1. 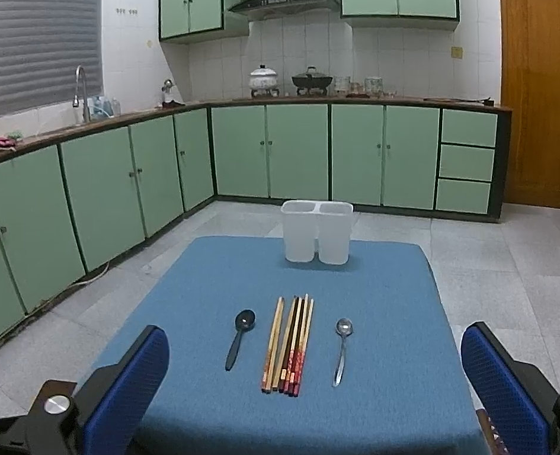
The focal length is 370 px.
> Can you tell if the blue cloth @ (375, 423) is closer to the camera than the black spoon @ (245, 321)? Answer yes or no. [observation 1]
Yes.
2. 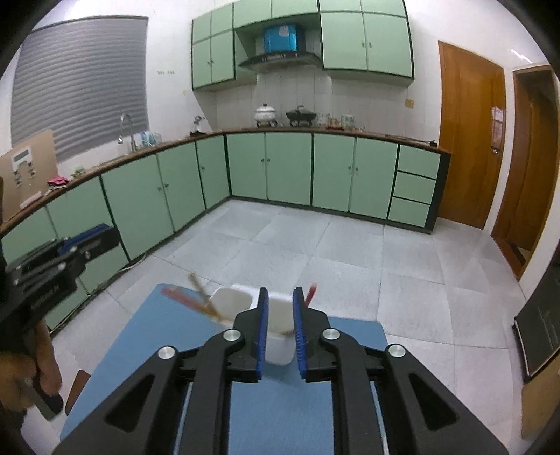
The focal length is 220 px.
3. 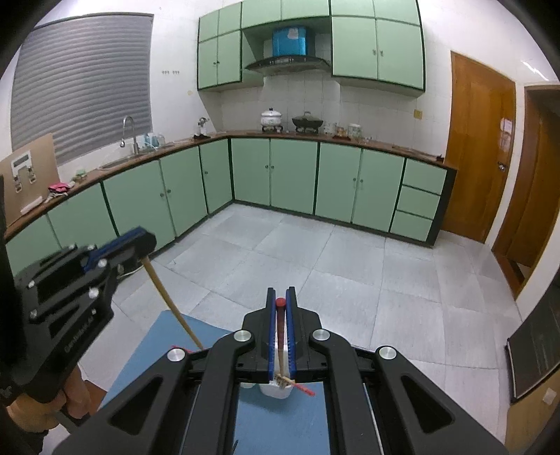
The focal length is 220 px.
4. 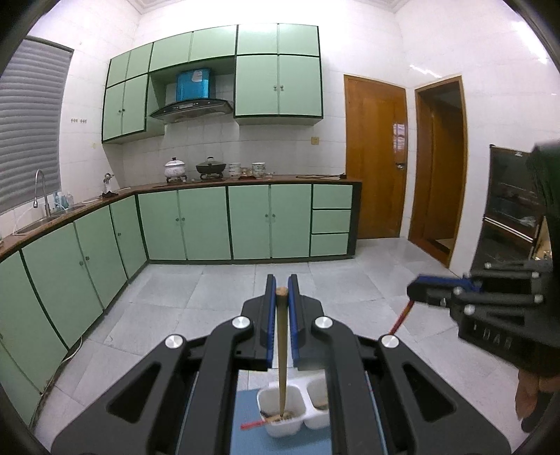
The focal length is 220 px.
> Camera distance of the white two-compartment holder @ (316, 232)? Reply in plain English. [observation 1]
It's 78.2 centimetres away.
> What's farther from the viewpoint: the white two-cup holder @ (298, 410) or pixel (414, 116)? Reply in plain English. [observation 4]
Pixel (414, 116) sits farther back.
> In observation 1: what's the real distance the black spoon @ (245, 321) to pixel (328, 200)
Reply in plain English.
Close to 205.3 centimetres.
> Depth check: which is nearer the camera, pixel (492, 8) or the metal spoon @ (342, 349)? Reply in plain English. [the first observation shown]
The metal spoon @ (342, 349) is nearer the lens.
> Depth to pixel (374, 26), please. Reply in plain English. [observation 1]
About 240.2 centimetres from the camera.
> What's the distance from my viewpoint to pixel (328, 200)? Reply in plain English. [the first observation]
Pixel (328, 200) sits about 258.9 centimetres away.
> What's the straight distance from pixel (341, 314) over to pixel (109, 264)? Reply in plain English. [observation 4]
Around 178.8 centimetres, point to point.
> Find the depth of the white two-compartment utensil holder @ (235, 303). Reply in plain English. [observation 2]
About 35.8 centimetres.
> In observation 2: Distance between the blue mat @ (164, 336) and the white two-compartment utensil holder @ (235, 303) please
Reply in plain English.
That's roughly 20.6 centimetres.
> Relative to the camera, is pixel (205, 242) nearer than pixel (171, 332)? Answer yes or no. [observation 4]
No.
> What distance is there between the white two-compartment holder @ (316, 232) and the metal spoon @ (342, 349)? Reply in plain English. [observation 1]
Estimated: 30.1 centimetres.
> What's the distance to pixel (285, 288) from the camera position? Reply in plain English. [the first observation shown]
The camera is 72.1 centimetres from pixel (285, 288).
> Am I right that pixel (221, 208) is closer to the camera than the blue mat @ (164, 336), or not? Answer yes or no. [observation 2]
No.
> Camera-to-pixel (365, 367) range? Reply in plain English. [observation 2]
Estimated at 6.2 centimetres.
